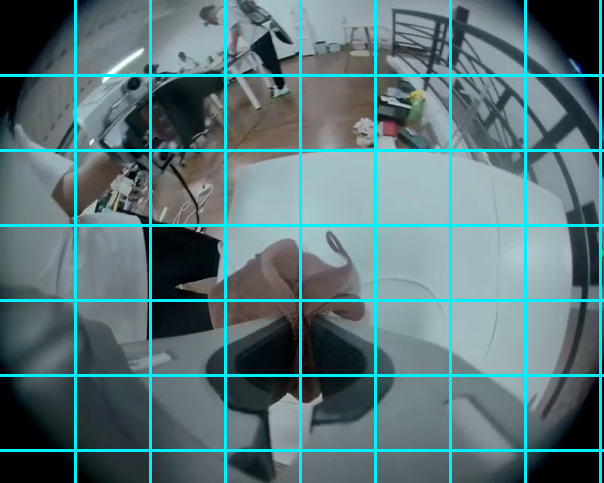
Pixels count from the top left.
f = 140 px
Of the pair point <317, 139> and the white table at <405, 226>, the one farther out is point <317, 139>.
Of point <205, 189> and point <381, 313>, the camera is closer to point <381, 313>.
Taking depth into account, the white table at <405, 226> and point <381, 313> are 10 centimetres apart.
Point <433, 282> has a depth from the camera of 12 centimetres.
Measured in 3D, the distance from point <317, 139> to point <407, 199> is 137 centimetres.
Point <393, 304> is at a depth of 13 centimetres.
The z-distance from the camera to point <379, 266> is 14 centimetres.
